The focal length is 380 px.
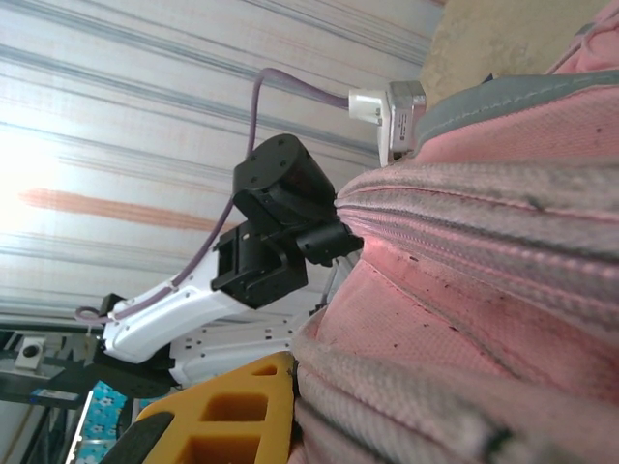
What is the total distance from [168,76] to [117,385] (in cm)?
47.8

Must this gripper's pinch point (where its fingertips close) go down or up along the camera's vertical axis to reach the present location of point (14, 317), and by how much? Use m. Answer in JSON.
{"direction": "down", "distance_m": 0.137}

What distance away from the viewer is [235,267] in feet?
1.069

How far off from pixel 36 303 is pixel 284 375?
2.847 ft

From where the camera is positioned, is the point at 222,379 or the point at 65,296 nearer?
the point at 222,379

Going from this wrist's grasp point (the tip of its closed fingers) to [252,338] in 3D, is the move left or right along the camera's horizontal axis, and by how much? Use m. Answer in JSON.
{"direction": "left", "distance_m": 0.073}

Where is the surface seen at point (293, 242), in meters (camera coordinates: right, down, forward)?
(-0.014, 0.009, 0.296)

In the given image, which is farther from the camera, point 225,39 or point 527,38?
point 225,39

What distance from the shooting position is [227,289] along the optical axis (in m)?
0.336

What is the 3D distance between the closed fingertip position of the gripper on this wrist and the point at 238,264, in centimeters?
23.7

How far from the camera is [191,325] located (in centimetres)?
37.7

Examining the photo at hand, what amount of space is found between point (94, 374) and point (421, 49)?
2.374 feet

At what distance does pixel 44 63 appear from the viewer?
580 mm

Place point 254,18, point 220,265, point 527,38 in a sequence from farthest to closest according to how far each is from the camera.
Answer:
point 254,18, point 527,38, point 220,265

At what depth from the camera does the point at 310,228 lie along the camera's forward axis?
0.932ft

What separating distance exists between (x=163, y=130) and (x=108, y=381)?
0.423m

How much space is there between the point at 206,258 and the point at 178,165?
15.41 inches

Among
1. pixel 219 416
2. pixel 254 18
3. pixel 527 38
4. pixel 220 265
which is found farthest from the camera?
pixel 254 18

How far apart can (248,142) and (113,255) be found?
13.66 inches

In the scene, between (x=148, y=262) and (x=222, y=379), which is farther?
(x=148, y=262)

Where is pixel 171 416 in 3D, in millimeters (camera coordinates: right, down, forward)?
(-23, 30, 62)

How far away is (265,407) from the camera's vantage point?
71 millimetres

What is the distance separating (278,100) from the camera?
2.244 feet

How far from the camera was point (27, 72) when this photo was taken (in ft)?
1.905

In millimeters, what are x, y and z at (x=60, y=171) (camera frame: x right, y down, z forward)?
(-437, -104, 652)

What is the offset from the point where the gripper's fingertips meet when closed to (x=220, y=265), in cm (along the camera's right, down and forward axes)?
(-8.5, -0.4, 25.2)

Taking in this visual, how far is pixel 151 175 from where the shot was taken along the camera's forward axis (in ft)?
2.265
